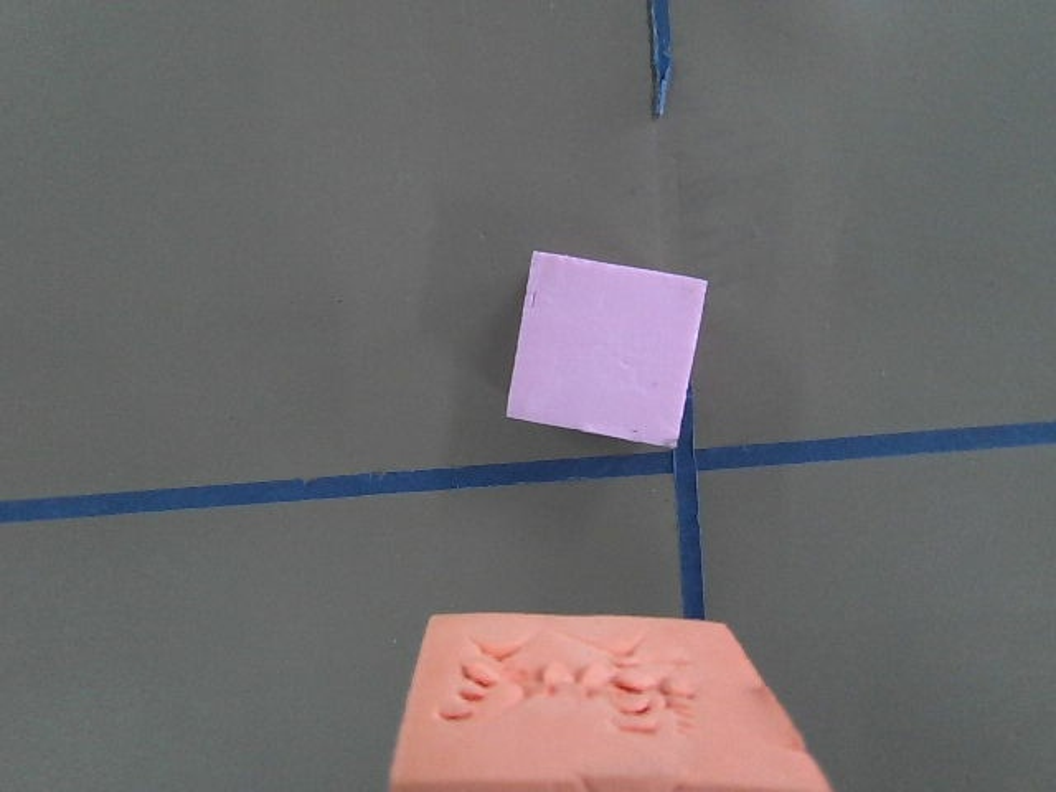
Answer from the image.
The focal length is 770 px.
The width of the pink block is 6.2 centimetres.
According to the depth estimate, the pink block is 26.9 centimetres from the camera.
